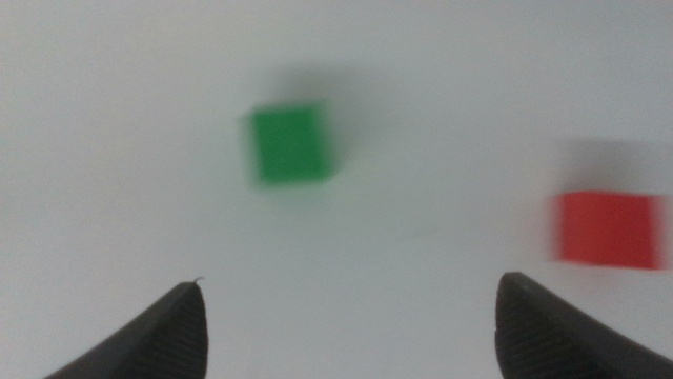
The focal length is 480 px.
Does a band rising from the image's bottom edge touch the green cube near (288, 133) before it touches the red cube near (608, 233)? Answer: No
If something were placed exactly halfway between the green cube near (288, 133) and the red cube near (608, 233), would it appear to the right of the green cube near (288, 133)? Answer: Yes
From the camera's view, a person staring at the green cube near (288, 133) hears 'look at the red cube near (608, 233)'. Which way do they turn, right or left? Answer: Right
